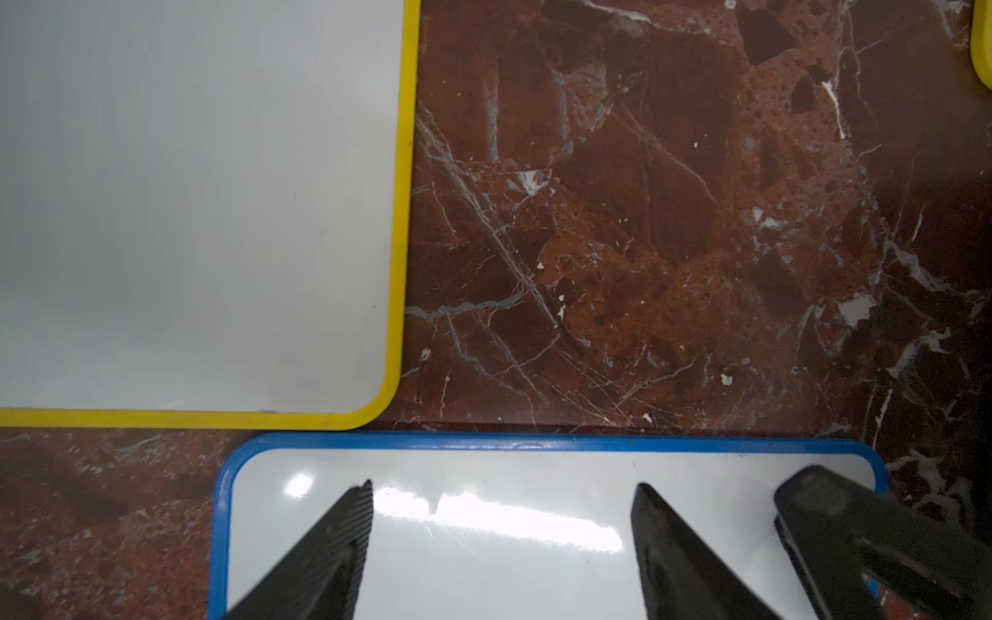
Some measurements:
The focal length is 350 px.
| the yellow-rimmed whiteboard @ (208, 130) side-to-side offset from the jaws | Left by 101 millimetres |
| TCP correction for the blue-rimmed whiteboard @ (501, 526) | Right by 3 millimetres / down by 54 millimetres |
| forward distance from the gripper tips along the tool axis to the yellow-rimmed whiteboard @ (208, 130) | 74 millimetres |
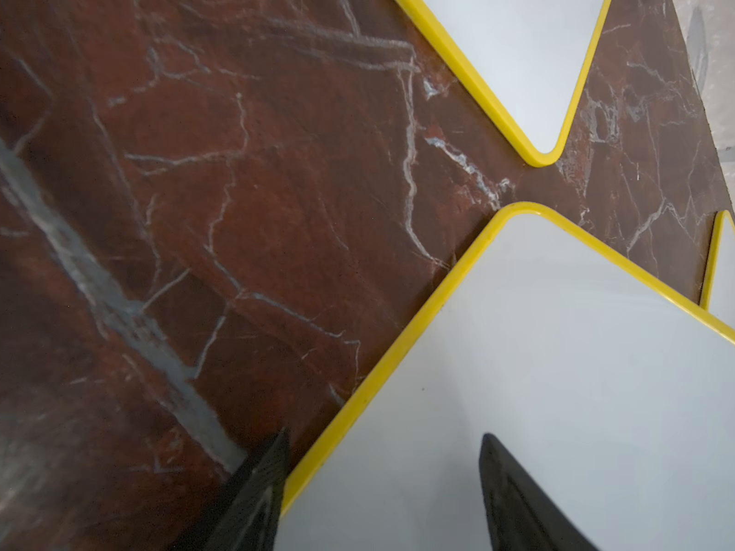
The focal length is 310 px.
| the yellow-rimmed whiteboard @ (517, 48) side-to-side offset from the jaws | Right by 66 millimetres |
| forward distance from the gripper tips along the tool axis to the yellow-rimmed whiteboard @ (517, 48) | 119 millimetres |
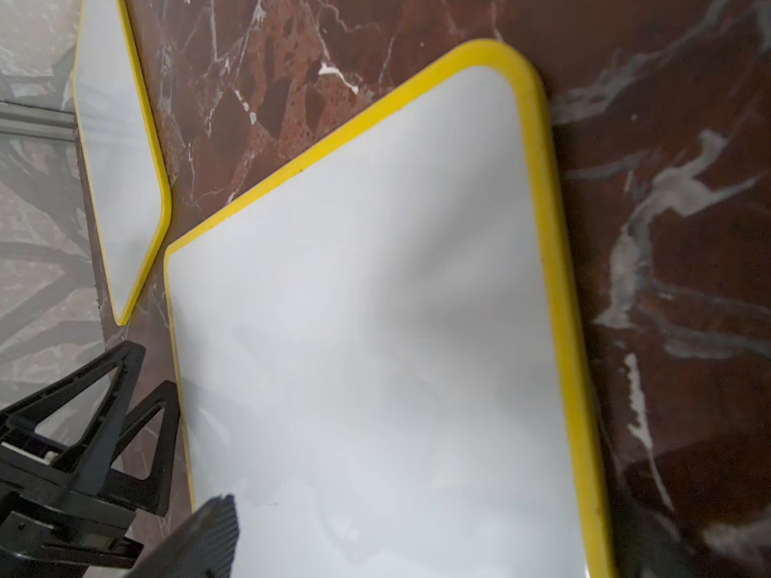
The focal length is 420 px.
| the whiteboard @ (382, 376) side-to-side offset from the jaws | Left by 14 millimetres |
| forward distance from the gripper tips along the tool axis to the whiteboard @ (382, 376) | 55 millimetres |
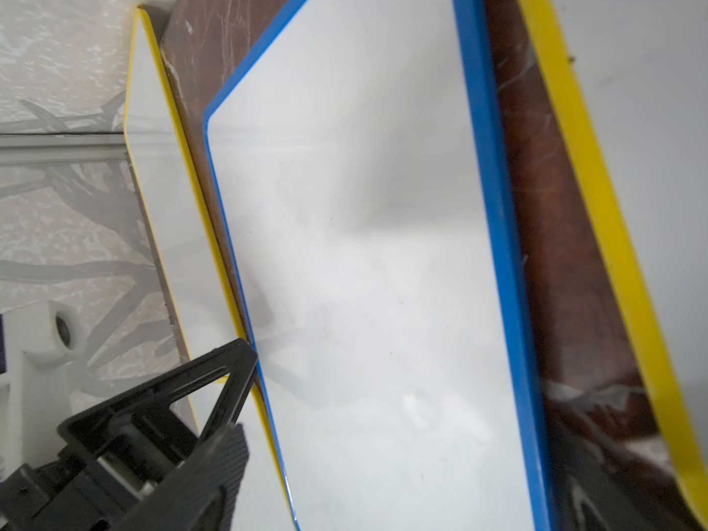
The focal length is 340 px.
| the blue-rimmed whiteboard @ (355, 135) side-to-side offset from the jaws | Left by 15 millimetres |
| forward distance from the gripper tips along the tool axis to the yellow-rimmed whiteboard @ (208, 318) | 198 millimetres |
